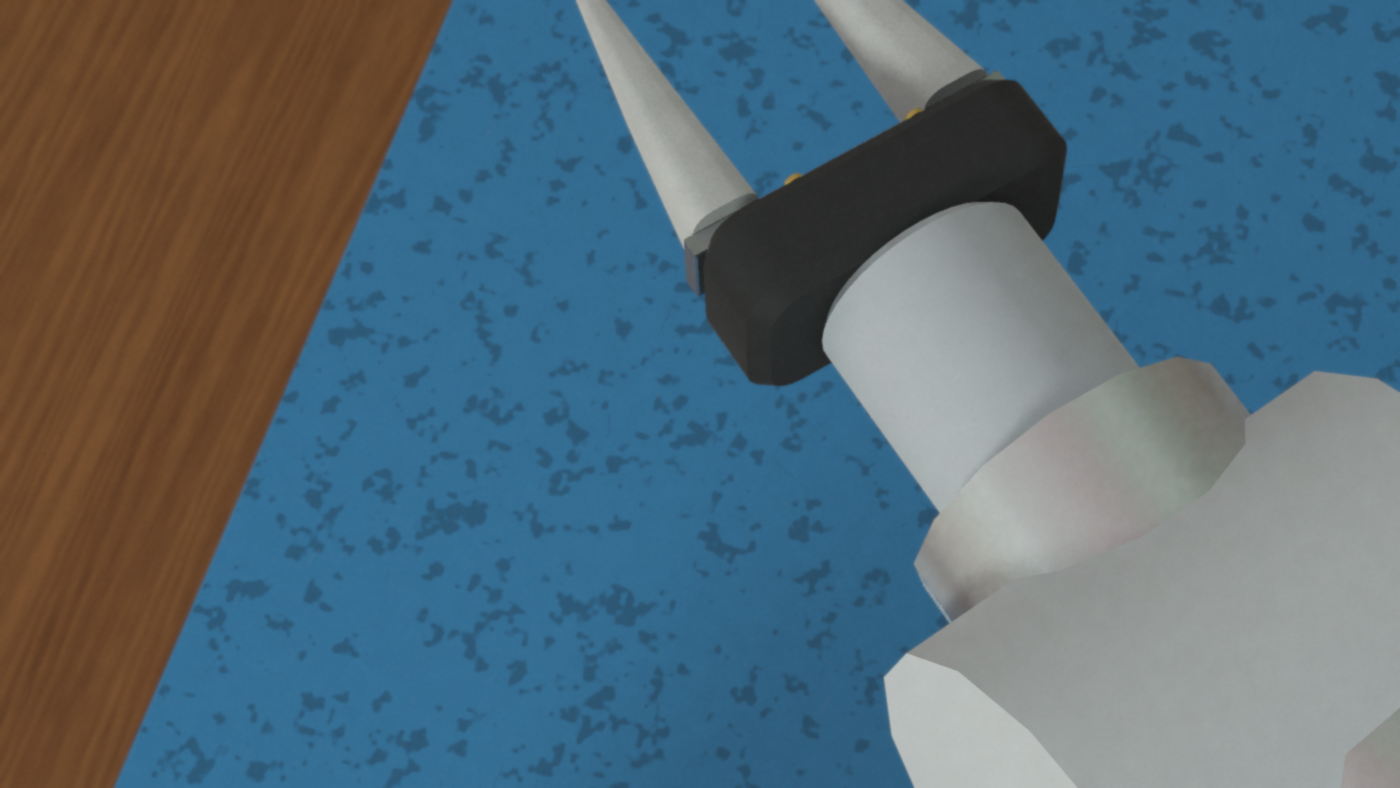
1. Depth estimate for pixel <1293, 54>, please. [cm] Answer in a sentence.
Pixel <1293, 54> appears at a camera distance of 115.0 cm.
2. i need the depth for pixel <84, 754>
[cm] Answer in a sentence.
From the viewpoint of this photo, pixel <84, 754> is 177.6 cm away.
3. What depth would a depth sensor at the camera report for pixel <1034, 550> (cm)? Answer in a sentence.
The distance between the lens and pixel <1034, 550> is 67.1 cm.
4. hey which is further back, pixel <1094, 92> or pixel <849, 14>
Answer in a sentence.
Comparing how far pixel <1094, 92> and pixel <849, 14> are from the camera, the farther is pixel <1094, 92>.
